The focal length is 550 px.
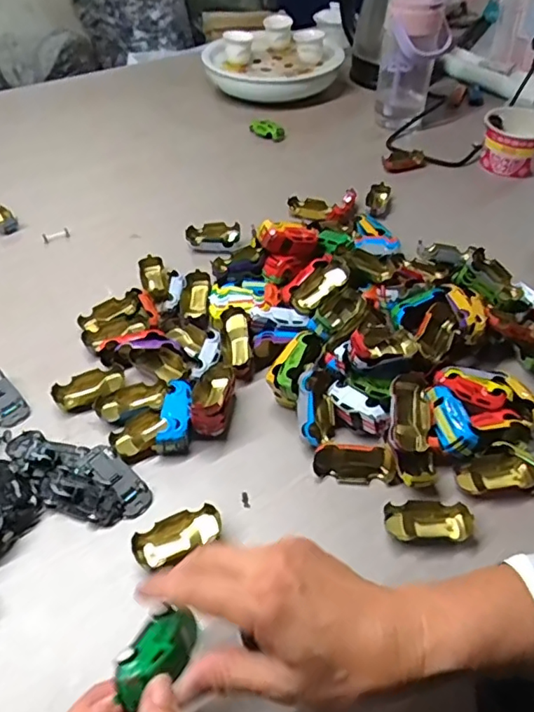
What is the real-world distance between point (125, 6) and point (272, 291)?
77.42 inches

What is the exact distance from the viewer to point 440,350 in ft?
1.643

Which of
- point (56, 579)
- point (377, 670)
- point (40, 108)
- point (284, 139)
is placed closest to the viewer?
point (377, 670)

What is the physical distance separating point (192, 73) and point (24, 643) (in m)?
1.057

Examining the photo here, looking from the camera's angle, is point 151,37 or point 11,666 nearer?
point 11,666

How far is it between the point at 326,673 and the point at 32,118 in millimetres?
1025

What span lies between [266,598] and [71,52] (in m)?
2.225

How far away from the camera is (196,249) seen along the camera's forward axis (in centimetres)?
66.2

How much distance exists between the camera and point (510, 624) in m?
0.282

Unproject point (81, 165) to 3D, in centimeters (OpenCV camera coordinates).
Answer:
(-29.0, -29.9, 85.5)

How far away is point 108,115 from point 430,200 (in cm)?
61.1

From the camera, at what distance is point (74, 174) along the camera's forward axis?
82.6 cm

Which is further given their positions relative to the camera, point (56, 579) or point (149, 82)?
point (149, 82)

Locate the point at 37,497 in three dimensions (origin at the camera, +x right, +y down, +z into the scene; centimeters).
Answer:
(-17.9, 11.1, 42.8)

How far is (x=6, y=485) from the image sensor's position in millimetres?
420

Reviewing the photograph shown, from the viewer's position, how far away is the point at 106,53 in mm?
2126

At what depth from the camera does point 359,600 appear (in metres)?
0.283

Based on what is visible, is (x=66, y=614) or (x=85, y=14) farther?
(x=85, y=14)

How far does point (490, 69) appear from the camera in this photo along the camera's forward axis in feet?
2.931

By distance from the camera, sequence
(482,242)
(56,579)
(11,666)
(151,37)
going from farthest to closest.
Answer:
(151,37) > (482,242) > (56,579) > (11,666)

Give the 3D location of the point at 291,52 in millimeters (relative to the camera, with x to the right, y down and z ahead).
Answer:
(45, -546, 979)

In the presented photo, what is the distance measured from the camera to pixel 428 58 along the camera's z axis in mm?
798

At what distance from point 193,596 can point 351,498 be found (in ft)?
0.600
